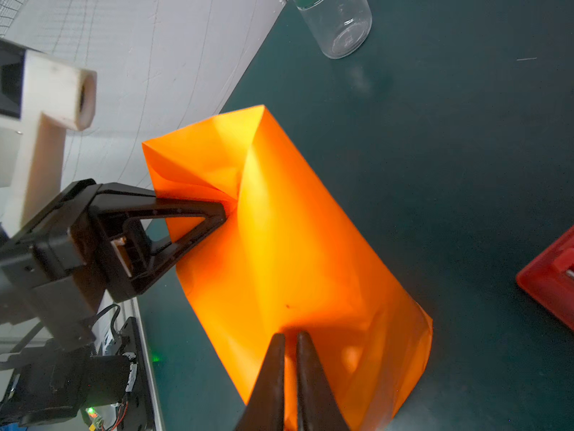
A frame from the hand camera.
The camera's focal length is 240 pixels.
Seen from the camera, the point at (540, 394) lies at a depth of 15.3 cm.
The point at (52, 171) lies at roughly 14.4 cm from the camera.
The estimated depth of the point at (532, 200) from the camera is 18.5 cm.
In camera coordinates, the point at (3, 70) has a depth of 11.0 cm.
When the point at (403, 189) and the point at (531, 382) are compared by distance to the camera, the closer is the point at (531, 382).
